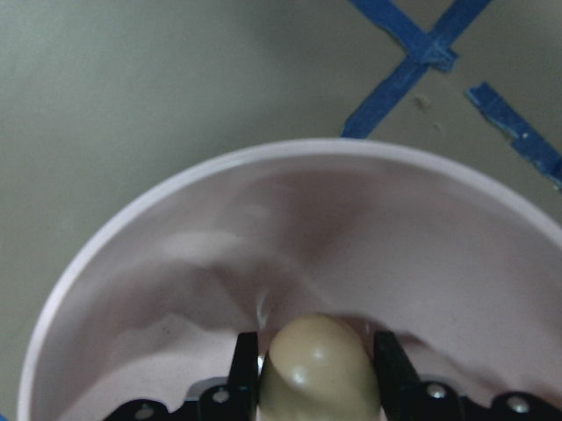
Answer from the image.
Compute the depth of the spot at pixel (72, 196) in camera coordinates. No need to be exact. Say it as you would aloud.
Seventeen centimetres.

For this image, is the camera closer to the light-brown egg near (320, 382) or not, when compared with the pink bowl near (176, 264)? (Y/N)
Y.

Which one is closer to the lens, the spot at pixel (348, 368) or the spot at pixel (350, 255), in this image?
The spot at pixel (348, 368).

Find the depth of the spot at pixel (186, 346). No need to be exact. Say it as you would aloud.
Fifteen centimetres.

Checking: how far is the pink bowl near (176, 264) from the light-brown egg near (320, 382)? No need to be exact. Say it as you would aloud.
Six centimetres.

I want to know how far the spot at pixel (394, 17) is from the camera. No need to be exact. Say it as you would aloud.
Fifteen centimetres.

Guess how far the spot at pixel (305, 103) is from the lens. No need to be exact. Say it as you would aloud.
Sixteen centimetres.

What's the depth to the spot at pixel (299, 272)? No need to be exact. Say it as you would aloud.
Sixteen centimetres.

